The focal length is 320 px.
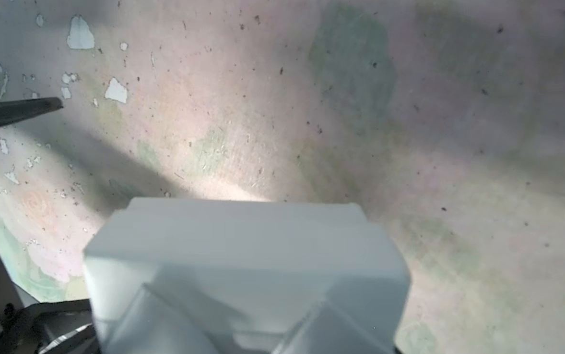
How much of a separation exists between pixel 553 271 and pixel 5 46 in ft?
0.999

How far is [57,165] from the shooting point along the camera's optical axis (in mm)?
205

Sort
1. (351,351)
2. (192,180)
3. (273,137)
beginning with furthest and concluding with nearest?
1. (192,180)
2. (273,137)
3. (351,351)

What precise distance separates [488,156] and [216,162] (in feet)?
0.378

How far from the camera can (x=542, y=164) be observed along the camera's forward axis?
0.132 m

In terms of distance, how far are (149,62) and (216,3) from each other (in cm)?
4.7

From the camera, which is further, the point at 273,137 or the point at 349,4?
the point at 273,137

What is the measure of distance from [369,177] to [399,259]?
0.080 metres

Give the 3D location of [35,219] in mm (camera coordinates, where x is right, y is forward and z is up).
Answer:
(-200, 235, -33)

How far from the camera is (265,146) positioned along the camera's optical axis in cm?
15.7

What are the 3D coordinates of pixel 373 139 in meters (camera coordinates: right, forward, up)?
(0.037, 0.143, 0.015)

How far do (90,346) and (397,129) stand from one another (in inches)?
4.98

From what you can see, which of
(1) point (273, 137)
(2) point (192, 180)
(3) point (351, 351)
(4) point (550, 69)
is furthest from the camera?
(2) point (192, 180)

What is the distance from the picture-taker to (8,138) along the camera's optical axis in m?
0.210

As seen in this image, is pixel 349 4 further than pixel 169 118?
No

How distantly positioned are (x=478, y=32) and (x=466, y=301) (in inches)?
4.13

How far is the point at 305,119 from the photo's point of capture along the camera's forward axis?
0.484 feet

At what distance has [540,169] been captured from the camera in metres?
0.133

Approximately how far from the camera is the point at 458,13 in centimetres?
12.0

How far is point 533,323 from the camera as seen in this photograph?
6.14 inches

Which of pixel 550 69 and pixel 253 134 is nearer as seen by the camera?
pixel 550 69

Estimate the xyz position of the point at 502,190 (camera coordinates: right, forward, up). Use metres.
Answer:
(0.081, 0.138, -0.004)

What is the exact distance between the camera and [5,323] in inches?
5.54
